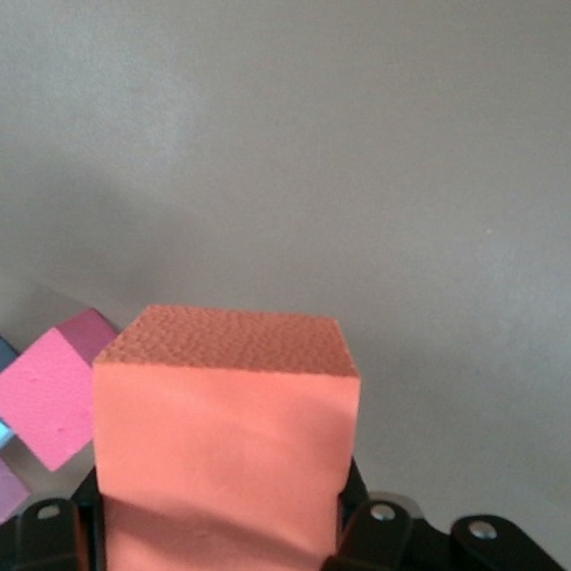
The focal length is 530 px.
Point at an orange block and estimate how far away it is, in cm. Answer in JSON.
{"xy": [225, 408], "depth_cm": 11.5}
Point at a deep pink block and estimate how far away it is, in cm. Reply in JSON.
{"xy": [43, 394], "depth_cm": 28.7}
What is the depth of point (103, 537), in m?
0.127
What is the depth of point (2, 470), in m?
0.353
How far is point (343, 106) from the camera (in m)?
0.316
